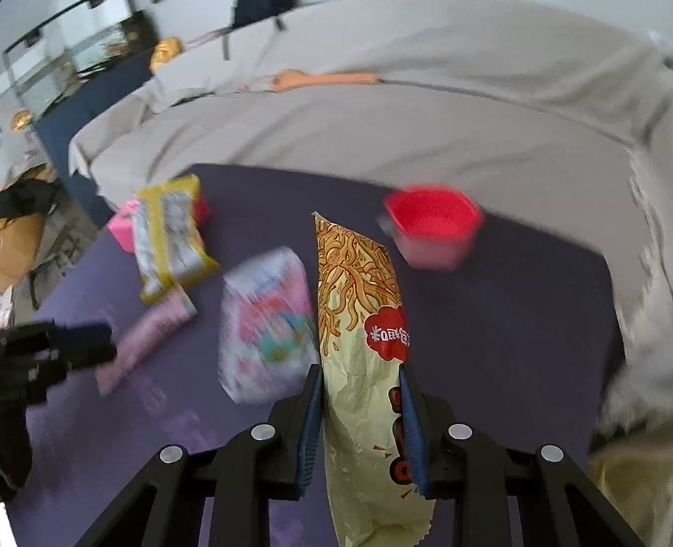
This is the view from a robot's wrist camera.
Input: Order the yellow noodle-snack packet at <359, 361> and the spot at <242, 447> by distance to the camera: which is closest?
Output: the spot at <242, 447>
Input: What is the depth value of the spot at <385, 70> in millimeters? A rough figure will do.
Output: 713 mm
Input: Of the spot at <428, 438> and the spot at <148, 292>, which has the smaller depth?
Output: the spot at <428, 438>
Input: Any idea how far the yellow noodle-snack packet at <359, 361> is from the spot at <264, 257> in millimeters? A rough figure will do.
Output: 178 mm
Input: From where the camera sits, does the spot at <366, 363> lie nearer than the spot at <470, 274>?
Output: yes
